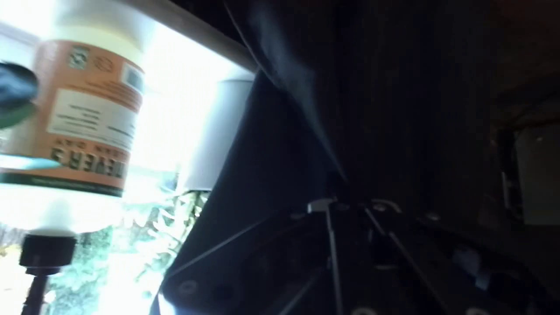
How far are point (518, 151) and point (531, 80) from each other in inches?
11.81

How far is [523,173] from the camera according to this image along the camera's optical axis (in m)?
0.931

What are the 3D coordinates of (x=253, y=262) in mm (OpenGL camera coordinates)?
(-9, -31, -97)

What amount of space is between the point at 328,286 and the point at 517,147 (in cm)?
110.8

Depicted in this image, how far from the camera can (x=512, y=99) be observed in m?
0.815

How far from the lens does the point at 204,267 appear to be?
0.304ft

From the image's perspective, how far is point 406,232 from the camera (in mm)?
104

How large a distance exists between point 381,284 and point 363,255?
0.042 feet

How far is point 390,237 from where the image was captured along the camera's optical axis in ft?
0.337

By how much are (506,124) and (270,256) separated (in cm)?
109.5

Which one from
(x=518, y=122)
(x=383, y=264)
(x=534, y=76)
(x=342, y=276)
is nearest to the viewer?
(x=342, y=276)

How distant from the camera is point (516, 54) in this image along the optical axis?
645 millimetres

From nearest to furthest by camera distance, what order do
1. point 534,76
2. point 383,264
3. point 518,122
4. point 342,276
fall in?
point 342,276, point 383,264, point 534,76, point 518,122

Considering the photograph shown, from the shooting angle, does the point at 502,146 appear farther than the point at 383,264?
Yes

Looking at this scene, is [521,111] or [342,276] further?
[521,111]

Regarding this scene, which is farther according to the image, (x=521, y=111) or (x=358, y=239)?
(x=521, y=111)

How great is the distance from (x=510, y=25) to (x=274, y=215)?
65.5 cm

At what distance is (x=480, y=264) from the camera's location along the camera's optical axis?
10.5 cm

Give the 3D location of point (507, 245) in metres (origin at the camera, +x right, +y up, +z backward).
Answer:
(0.072, -0.028, -0.104)

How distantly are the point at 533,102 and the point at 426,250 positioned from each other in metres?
0.957

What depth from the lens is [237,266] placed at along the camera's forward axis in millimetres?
93

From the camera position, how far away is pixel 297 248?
0.120m

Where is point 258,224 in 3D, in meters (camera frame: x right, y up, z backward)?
(-0.009, -0.023, -0.114)
